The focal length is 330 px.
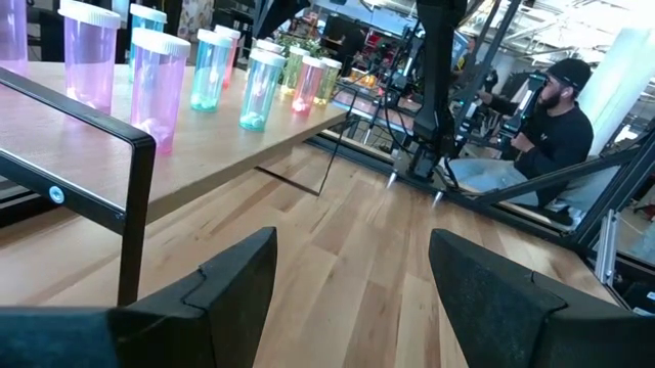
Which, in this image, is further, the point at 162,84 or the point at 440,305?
the point at 440,305

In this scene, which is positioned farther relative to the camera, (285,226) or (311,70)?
(285,226)

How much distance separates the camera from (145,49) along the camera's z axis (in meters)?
0.157

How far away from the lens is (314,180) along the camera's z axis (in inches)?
23.37

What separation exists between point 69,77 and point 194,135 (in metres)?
0.071

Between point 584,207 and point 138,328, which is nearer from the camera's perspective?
point 138,328

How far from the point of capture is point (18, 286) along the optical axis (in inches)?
9.54

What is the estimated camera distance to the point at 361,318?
0.328 meters

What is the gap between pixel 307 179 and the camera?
0.588 m

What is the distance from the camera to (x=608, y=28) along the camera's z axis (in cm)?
305.5

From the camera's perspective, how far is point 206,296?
61mm

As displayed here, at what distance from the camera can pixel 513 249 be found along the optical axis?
0.600 metres

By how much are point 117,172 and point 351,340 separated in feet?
0.774

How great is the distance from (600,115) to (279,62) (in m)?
3.784

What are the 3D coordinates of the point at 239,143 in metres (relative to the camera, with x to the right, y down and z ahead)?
(-0.063, -0.030, 0.232)

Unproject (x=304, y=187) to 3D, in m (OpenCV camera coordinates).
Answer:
(-0.042, 0.001, 0.551)

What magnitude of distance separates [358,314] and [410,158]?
53.2cm
